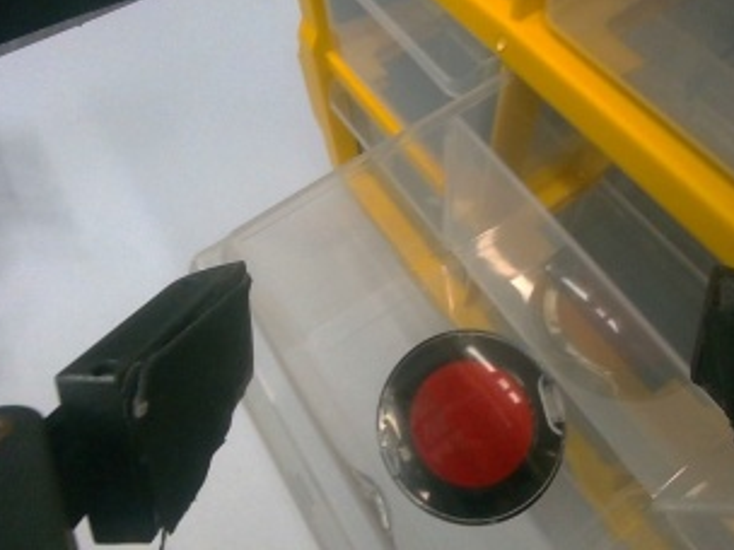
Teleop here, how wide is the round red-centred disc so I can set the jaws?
3.9 centimetres

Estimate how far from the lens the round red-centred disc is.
17.1 centimetres

